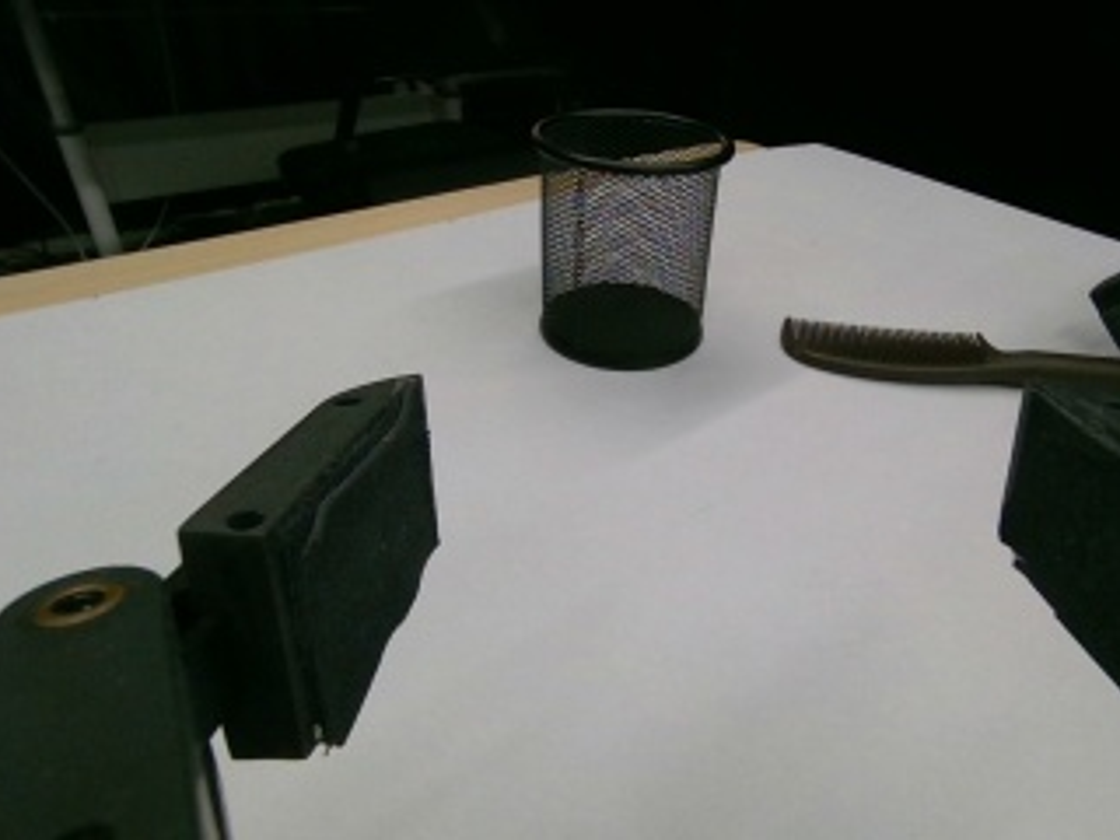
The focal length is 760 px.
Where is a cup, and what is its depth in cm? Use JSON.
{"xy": [603, 264], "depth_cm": 33.3}
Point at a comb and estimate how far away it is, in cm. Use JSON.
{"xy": [922, 358], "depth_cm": 37.5}
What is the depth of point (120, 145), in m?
1.390
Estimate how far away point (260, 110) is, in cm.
151.4
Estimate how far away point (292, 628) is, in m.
0.066
